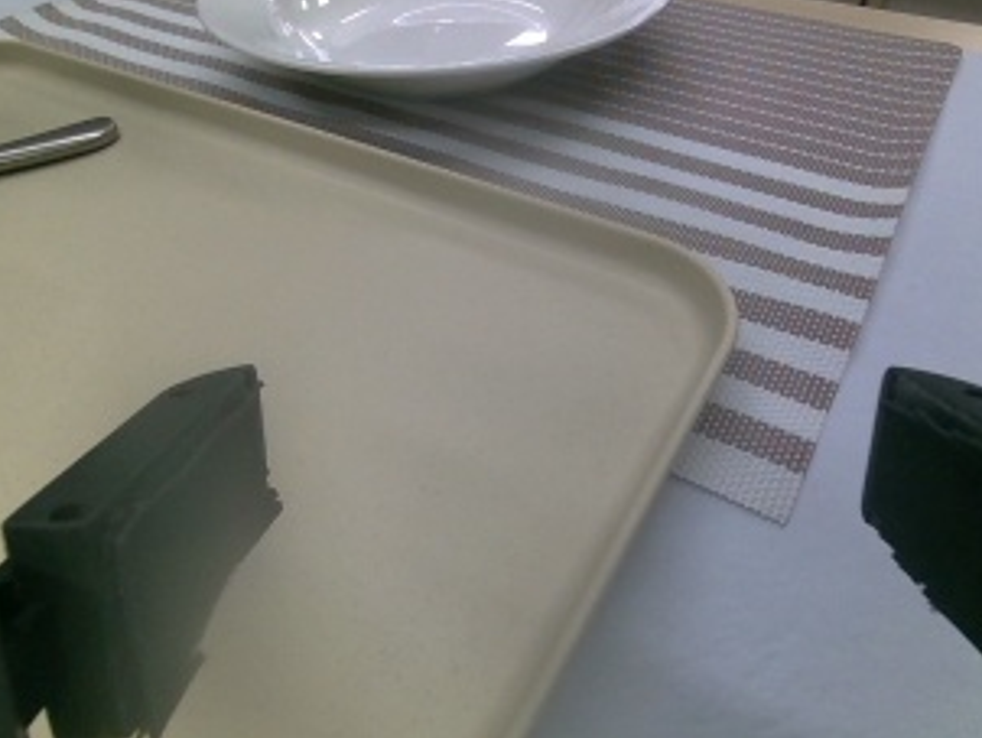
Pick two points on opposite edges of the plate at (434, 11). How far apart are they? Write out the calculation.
True size ≈ 16.9 cm
Edge pixels: (206, 27), (635, 27)
Apparent size = 635 − 206 = 429 px
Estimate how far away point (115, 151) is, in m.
0.271
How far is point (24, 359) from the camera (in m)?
0.194
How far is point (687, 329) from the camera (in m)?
0.193
